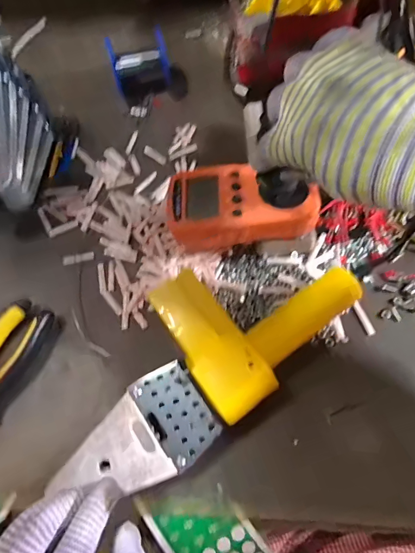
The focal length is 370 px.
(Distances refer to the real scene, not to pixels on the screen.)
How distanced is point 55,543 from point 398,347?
28.8 cm

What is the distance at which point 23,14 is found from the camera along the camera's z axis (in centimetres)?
65.0

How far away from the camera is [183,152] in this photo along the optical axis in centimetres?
41.9

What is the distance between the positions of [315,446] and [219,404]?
0.093 metres

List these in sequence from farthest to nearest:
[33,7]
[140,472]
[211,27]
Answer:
1. [33,7]
2. [211,27]
3. [140,472]

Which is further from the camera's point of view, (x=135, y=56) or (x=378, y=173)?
(x=135, y=56)

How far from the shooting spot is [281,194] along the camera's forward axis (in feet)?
0.984

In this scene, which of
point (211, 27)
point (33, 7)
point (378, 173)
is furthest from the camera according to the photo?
point (33, 7)

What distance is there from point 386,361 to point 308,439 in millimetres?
94

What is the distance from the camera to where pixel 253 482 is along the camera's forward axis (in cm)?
28.0

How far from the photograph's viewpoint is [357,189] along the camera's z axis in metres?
0.206

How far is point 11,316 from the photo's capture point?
32.2cm

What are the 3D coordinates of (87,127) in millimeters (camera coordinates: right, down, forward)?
(-142, -176, 436)

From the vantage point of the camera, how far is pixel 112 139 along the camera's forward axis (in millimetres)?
431

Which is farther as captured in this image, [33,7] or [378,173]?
[33,7]

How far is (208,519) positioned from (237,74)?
481 mm

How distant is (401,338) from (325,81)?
0.223 meters

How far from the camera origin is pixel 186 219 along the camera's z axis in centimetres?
31.2

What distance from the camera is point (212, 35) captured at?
505 millimetres

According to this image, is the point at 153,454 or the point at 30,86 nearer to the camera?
the point at 153,454

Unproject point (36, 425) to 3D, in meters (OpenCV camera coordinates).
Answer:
(-0.142, 0.124, 0.306)

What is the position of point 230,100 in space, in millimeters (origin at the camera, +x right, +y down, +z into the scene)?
(28, -215, 450)

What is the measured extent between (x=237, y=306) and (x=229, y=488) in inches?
5.71
